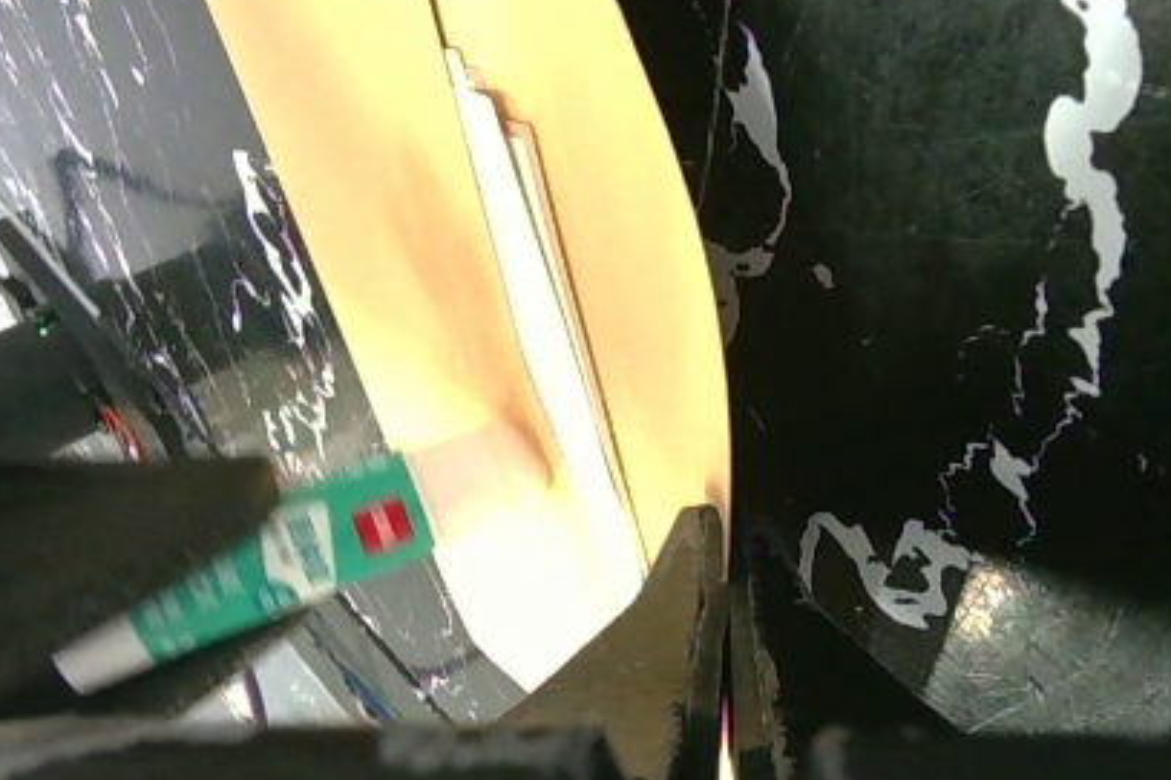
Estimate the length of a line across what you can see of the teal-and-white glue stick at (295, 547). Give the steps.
Real span ≈ 7.3 cm
Edges: (94, 630), (531, 452)
Span in the image = sqrt((531 - 94)^2 + (630 - 452)^2) = 472 px
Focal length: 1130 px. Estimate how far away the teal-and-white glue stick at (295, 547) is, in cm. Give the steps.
Distance = focal length * real span / span in the image = 1130 * 7.3 / 472 = 17.5 cm
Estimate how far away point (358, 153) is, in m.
0.195
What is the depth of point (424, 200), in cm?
18.3
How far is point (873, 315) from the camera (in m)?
0.119
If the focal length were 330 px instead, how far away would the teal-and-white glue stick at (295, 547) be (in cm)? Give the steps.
Distance = focal length * real span / span in the image = 330 * 7.3 / 472 = 5.1 cm
